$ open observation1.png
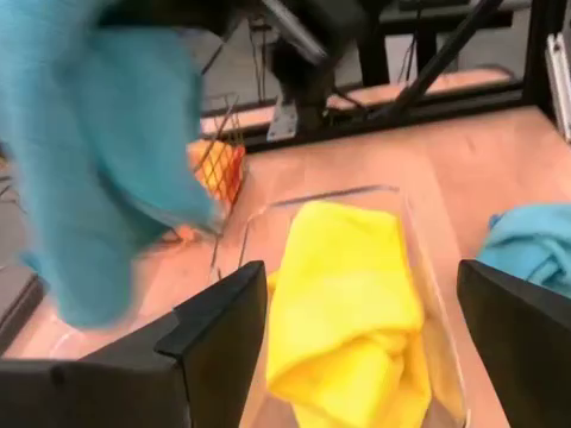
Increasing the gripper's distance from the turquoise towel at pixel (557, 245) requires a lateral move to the left.
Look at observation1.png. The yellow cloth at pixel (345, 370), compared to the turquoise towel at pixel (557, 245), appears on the left side in the image.
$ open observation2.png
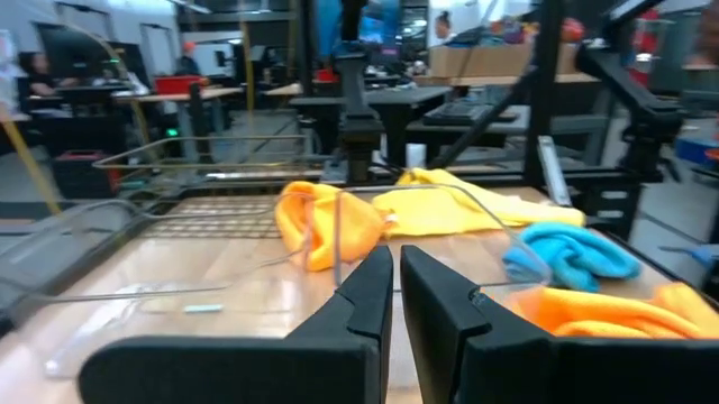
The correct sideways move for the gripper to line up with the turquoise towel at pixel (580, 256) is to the right.
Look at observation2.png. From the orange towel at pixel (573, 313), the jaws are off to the left as seen in the photo.
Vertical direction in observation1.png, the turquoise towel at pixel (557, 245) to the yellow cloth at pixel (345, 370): down.
